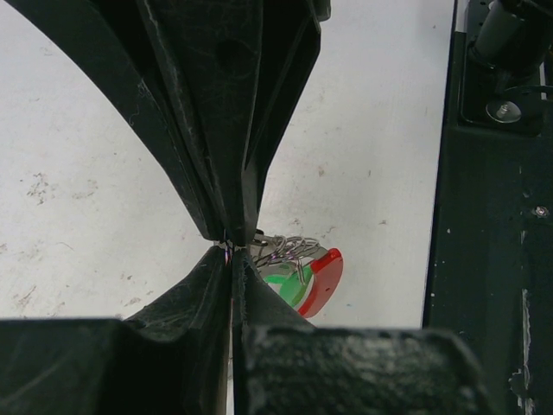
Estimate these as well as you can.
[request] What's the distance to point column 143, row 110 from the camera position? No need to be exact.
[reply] 9 centimeters
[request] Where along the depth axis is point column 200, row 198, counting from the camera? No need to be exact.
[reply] 12 centimeters
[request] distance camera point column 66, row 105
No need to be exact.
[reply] 39 centimeters
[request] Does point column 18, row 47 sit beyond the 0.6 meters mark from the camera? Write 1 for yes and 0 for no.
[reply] 0
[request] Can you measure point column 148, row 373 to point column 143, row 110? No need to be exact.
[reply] 7 centimeters
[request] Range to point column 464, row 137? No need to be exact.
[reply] 36 centimeters
